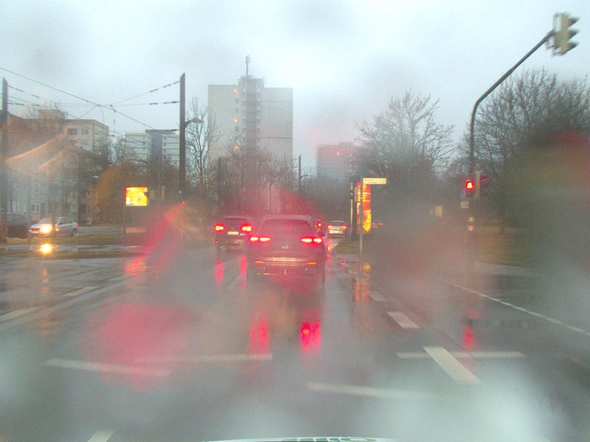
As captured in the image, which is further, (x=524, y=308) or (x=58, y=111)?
(x=58, y=111)

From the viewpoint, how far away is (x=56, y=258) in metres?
20.7

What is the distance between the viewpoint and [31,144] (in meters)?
36.8

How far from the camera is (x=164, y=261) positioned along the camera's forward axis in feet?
89.5

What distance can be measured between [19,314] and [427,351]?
6.42 metres

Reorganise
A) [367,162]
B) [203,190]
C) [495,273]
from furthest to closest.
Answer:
[203,190], [367,162], [495,273]

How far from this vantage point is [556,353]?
6728mm

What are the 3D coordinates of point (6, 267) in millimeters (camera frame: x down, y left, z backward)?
(1595, 10368, -21437)

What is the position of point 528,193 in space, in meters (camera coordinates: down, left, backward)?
(-2.05, -18.38, -46.74)

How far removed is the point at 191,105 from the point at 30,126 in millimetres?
9145

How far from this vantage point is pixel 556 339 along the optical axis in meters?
7.81

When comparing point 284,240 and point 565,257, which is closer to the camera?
point 284,240

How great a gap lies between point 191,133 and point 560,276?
2288cm

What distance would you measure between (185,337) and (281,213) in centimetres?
570

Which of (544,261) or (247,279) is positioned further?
(544,261)

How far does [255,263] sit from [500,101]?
37.1m

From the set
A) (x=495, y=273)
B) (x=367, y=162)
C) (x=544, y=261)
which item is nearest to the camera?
(x=495, y=273)

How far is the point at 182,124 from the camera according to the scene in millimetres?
30693

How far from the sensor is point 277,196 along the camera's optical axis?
42.7ft

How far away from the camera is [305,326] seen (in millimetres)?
12855

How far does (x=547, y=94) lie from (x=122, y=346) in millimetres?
42035

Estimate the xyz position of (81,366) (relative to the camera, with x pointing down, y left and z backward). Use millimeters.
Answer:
(1449, 2226, -6223)

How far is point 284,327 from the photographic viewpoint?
42.3 ft
